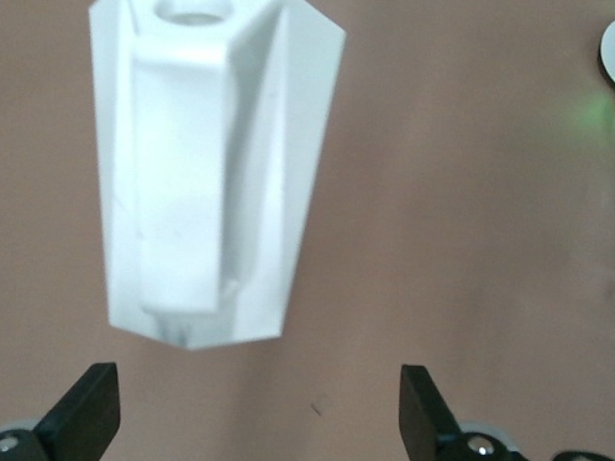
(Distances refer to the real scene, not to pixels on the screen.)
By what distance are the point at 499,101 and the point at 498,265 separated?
9.74 inches

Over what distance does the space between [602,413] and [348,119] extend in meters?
0.538

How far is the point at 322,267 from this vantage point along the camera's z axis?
658mm

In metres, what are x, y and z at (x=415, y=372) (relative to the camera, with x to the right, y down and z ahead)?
(0.032, 0.043, 0.147)

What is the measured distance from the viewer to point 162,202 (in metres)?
0.138

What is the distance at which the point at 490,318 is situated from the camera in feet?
2.222

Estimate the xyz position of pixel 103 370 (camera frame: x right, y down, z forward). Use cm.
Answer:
(-6.2, 4.2, 14.4)

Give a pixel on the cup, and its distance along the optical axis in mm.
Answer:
[215,158], 133 mm

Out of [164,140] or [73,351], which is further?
[73,351]

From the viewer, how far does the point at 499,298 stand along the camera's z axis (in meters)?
0.683

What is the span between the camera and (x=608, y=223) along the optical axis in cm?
72.0

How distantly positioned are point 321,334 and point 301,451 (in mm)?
149

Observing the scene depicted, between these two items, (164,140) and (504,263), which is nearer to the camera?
(164,140)

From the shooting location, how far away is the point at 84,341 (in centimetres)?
60.6

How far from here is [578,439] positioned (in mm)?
668

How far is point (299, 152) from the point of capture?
16.5cm

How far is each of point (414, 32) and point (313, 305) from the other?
1.445 ft
